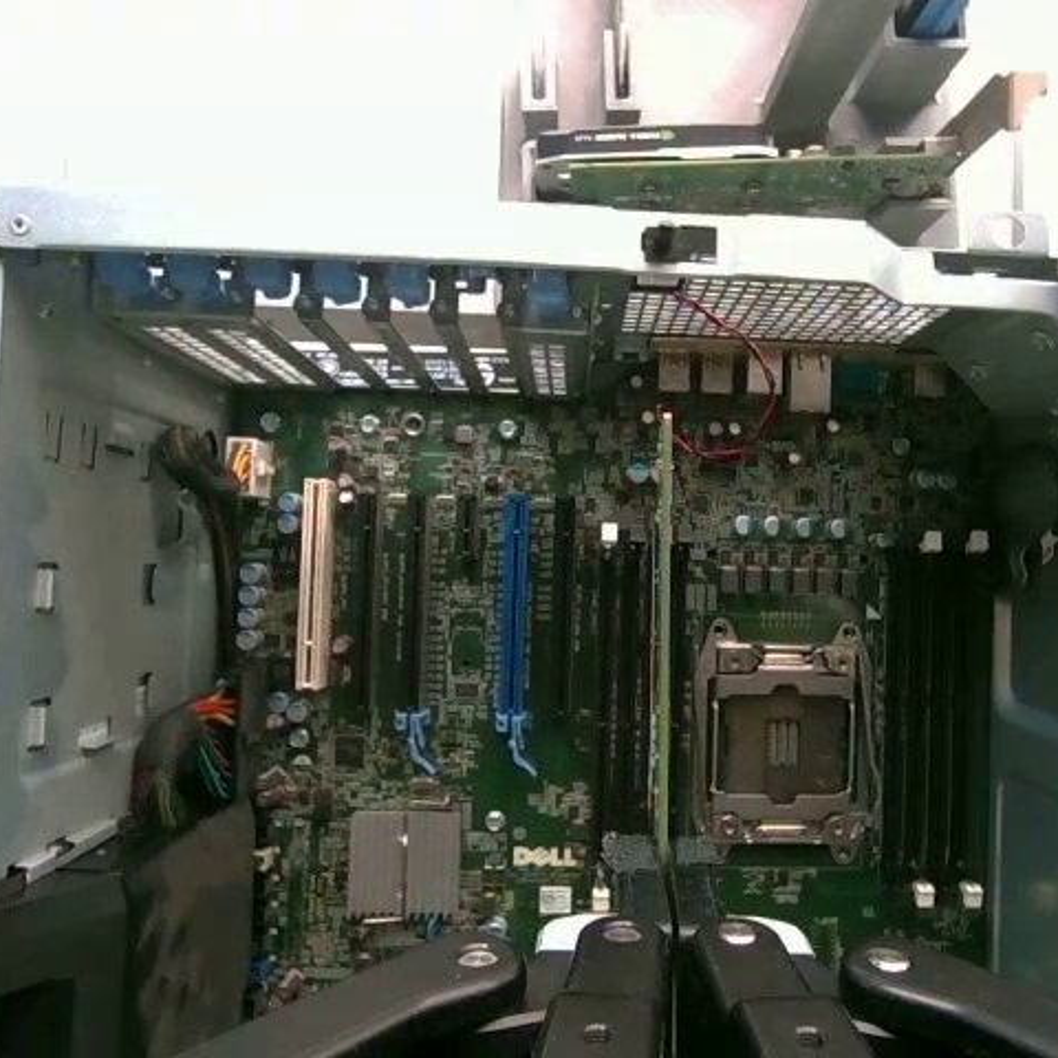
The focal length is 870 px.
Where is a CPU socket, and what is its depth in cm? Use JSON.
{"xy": [779, 704], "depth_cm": 37.0}
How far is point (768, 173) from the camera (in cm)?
32.5
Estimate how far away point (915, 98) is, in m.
0.40
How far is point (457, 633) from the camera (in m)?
0.37
